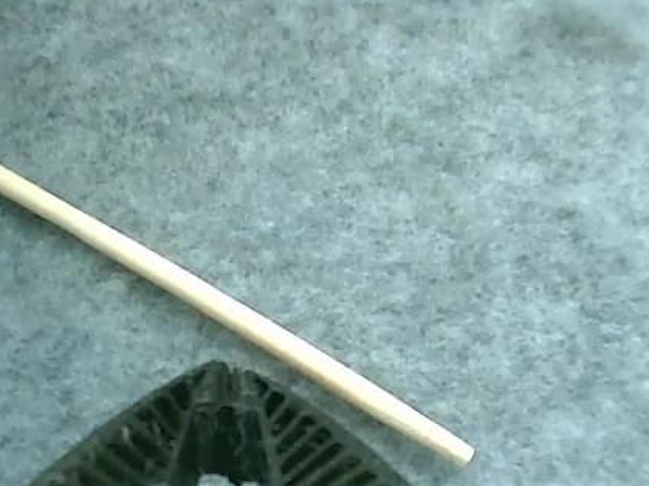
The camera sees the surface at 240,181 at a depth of 6.3 in.
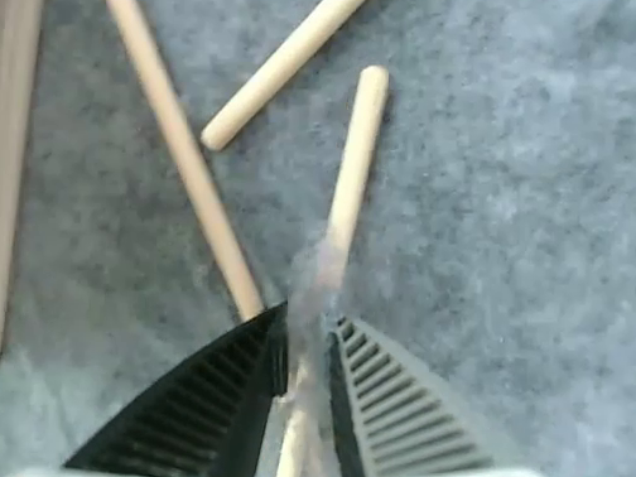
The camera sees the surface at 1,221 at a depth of 5.6 in.
